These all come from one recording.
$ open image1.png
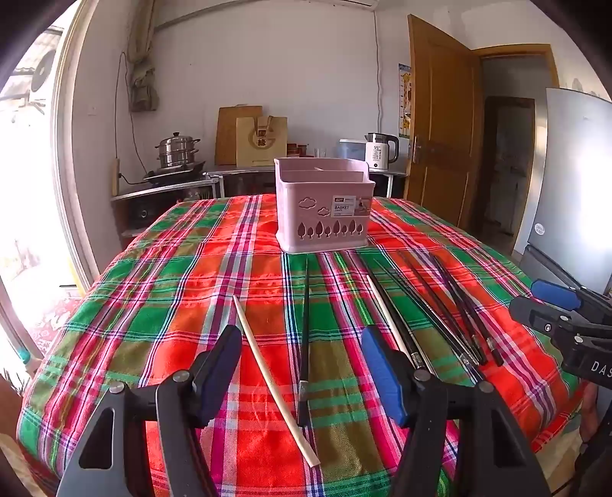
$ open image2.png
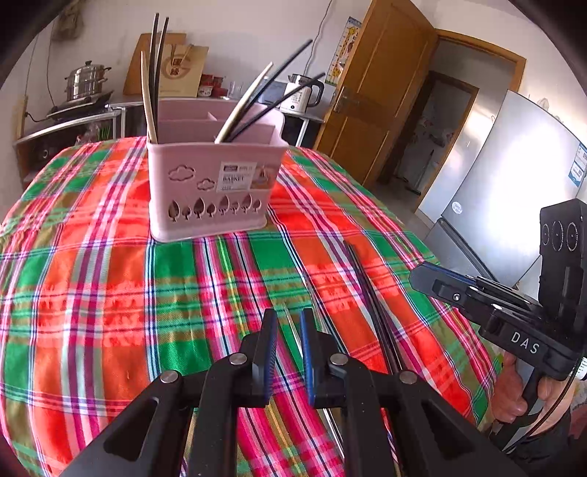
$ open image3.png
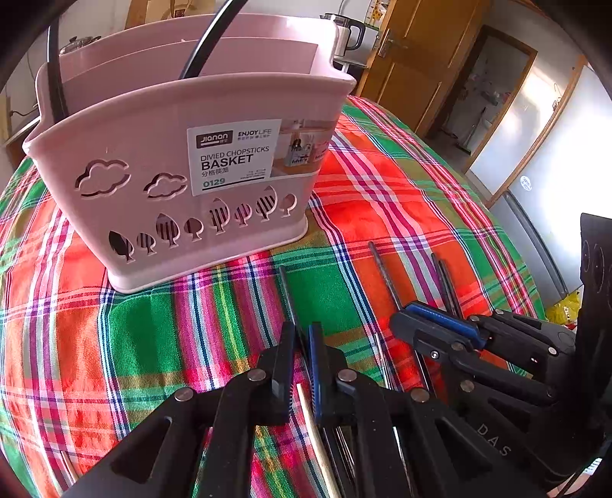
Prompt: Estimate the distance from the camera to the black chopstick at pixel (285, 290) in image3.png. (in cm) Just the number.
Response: 13.9

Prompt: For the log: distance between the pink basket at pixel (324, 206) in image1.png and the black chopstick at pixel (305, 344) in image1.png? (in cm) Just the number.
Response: 20.9

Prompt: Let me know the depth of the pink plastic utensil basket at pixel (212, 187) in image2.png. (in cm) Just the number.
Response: 21.2

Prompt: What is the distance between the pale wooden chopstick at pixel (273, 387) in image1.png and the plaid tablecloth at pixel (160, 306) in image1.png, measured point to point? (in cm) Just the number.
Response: 17.4

